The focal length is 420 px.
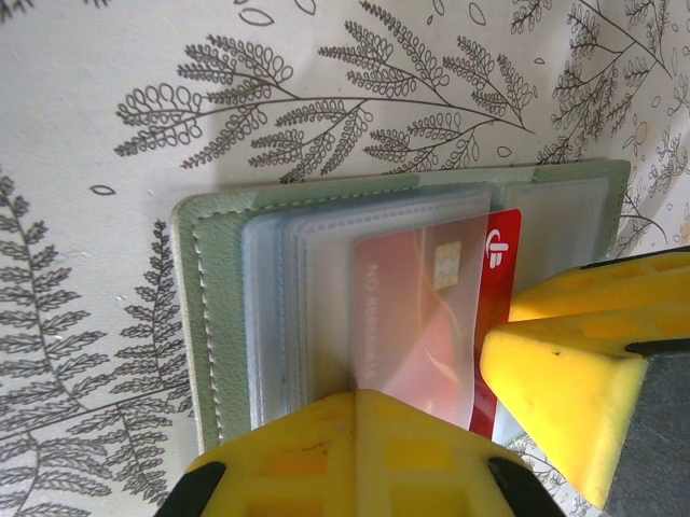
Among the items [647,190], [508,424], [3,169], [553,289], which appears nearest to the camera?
[3,169]

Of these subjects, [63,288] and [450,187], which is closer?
[63,288]

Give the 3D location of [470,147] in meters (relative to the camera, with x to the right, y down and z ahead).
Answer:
(0.033, -0.030, 0.112)

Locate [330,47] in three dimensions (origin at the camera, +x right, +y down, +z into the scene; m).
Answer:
(-0.004, -0.042, 0.082)

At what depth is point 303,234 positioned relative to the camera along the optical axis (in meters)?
0.076

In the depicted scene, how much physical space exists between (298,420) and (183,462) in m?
0.031

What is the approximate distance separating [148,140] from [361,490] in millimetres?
63

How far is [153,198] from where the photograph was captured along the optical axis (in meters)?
0.072

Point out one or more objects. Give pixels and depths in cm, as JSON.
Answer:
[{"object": "card holder", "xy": [210, 323], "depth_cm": 7.9}]

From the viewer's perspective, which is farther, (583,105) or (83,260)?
(583,105)

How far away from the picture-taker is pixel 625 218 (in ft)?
0.582

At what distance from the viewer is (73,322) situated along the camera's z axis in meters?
0.070

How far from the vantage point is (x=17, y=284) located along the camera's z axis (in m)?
0.064

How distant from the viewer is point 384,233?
88 millimetres

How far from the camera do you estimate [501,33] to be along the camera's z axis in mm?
108

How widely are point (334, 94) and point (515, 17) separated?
60mm

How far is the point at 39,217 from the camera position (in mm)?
63

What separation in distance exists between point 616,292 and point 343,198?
79 mm
